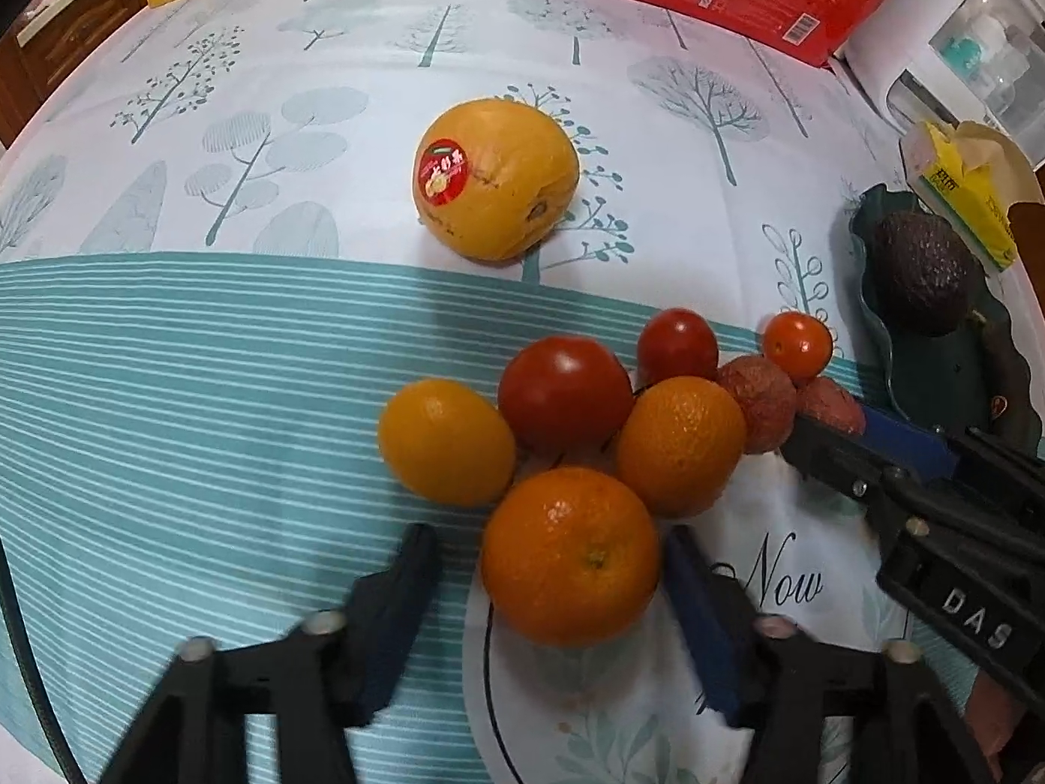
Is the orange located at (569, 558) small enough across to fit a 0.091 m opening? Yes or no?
yes
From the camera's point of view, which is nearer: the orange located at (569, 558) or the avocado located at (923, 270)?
orange
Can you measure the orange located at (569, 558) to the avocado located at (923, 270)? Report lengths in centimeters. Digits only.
20.2
